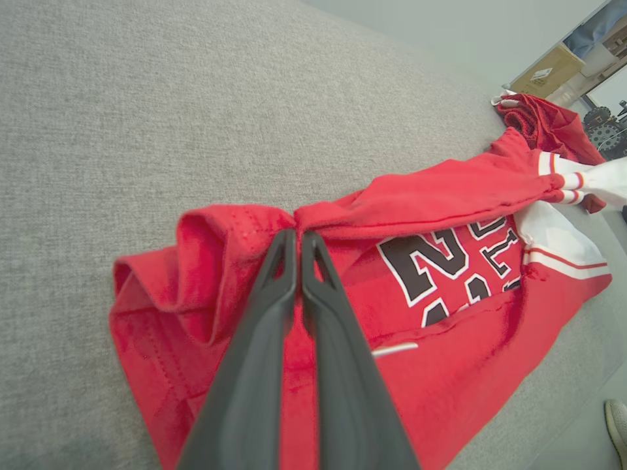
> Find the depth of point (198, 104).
17.2cm
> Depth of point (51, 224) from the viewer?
11.1cm
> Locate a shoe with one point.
(625, 425)
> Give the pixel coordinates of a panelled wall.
Not found
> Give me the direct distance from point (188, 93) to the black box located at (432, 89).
Not found
